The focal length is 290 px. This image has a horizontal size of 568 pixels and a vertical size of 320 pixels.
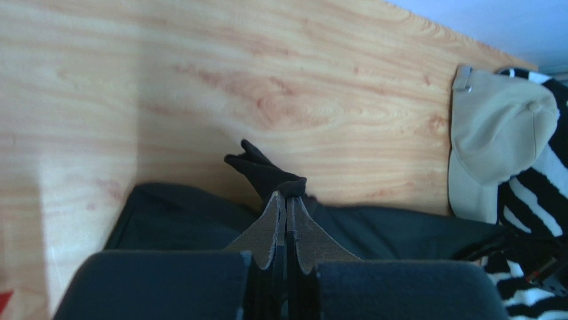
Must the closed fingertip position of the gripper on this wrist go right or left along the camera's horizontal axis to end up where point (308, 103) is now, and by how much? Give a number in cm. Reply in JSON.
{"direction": "right", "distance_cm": 2.5}

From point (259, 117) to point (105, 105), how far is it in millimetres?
139

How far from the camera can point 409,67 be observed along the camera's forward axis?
417 mm

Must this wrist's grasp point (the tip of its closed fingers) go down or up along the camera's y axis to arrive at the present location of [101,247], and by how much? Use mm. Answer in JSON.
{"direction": "down", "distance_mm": 53}

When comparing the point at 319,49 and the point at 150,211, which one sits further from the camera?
the point at 319,49

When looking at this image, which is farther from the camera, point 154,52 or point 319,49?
point 319,49

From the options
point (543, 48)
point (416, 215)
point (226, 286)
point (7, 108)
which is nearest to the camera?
point (226, 286)

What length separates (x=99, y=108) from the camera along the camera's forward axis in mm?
230

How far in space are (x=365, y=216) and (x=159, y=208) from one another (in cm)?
25.9

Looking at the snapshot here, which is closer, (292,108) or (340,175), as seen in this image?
(292,108)

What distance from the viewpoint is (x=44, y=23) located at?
0.21 metres

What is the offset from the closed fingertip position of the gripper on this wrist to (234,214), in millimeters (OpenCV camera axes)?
(-50, 30, 125)

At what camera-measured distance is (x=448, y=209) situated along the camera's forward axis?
517 mm

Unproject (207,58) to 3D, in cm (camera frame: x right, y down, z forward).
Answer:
(-7.6, -9.7, 26.9)

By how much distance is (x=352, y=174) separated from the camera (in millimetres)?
382

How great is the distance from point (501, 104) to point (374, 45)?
25.2 centimetres

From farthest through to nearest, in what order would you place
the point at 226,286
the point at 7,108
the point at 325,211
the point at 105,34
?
the point at 325,211
the point at 105,34
the point at 7,108
the point at 226,286

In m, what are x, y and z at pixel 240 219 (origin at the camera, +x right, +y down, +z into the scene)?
(-0.046, 0.054, 0.275)

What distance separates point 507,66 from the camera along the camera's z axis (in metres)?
0.56

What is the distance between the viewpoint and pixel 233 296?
1.21 inches

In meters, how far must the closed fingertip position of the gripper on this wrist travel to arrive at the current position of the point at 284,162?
0.18

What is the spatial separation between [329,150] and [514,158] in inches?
13.25

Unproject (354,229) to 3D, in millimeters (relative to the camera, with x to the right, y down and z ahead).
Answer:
(88, 89, 382)

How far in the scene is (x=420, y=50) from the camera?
42.6 centimetres

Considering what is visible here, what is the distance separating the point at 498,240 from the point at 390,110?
0.31m

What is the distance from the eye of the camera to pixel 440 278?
0.03 meters

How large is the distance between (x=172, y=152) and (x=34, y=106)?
102 millimetres
